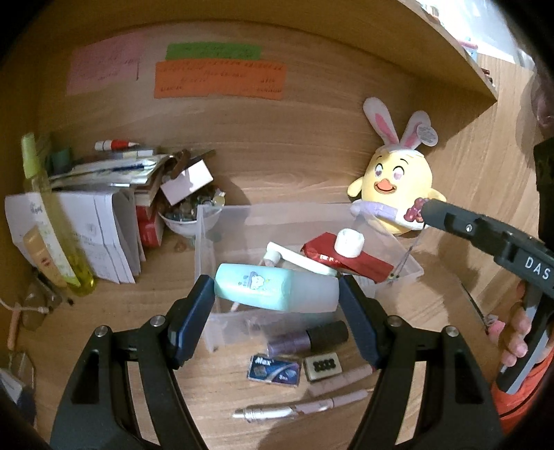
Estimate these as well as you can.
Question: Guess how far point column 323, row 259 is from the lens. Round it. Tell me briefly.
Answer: About 29 centimeters from the camera.

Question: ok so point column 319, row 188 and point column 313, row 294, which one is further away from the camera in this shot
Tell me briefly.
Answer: It's point column 319, row 188.

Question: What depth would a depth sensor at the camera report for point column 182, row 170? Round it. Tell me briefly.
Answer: About 27 centimeters from the camera.

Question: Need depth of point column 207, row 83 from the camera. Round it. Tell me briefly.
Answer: Close to 26 centimeters.

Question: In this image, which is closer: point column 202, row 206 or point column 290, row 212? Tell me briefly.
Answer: Point column 202, row 206 is closest.

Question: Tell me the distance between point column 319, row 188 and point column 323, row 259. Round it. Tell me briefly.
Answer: Roughly 20 centimeters in a straight line.

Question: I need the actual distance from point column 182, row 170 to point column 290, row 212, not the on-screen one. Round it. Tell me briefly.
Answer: My estimate is 16 centimeters.

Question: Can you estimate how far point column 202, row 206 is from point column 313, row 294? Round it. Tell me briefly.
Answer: Approximately 20 centimeters.

